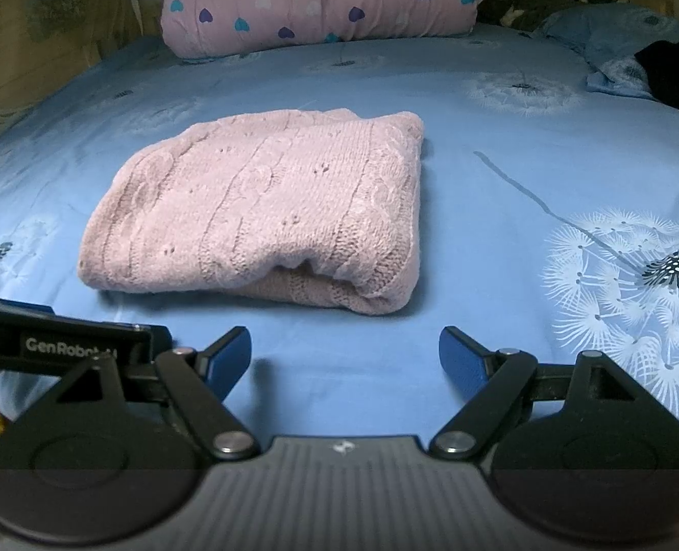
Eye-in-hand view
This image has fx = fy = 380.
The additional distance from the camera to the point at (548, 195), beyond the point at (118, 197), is 4.6 centimeters.
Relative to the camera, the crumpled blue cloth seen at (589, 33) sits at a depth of 60.2 centimeters.
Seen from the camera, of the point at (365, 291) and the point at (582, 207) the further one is the point at (582, 207).
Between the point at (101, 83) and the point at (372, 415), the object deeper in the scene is the point at (101, 83).
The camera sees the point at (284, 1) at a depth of 75.1 centimeters.
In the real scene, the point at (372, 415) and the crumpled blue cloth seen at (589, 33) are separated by 94.7 centimeters, point to point.
